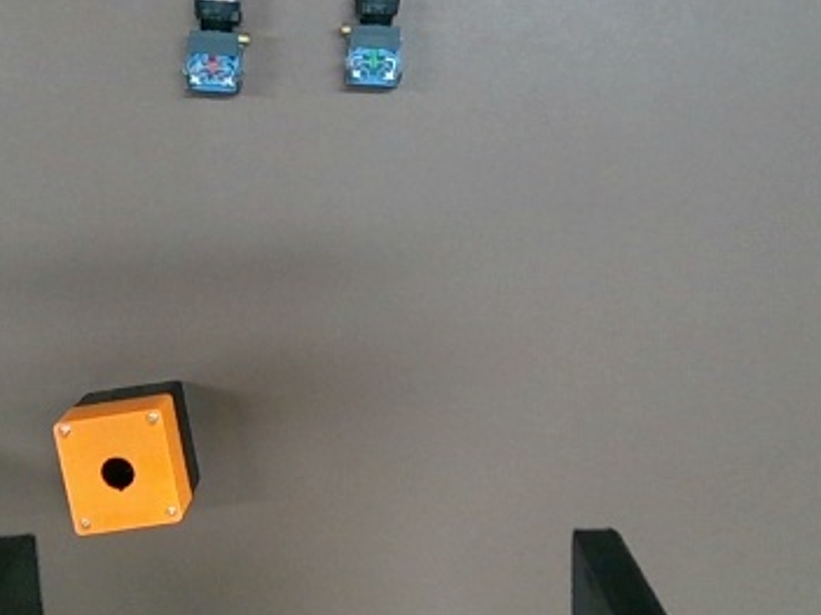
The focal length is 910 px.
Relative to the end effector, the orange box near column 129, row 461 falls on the left.
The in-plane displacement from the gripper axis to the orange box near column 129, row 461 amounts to 0.137 m to the left and 0.144 m down.
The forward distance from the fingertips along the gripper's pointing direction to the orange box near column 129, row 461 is 0.403 m.
